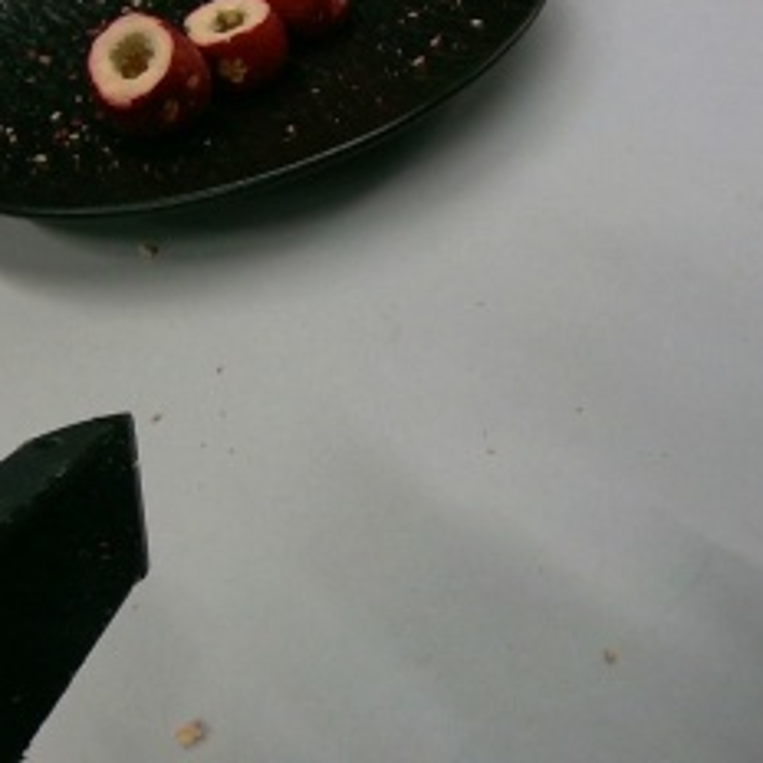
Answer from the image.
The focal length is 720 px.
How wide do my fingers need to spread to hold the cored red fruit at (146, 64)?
2.9cm

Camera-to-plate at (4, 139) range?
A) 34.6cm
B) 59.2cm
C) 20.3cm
C

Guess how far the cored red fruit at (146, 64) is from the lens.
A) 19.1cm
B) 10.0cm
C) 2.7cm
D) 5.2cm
A

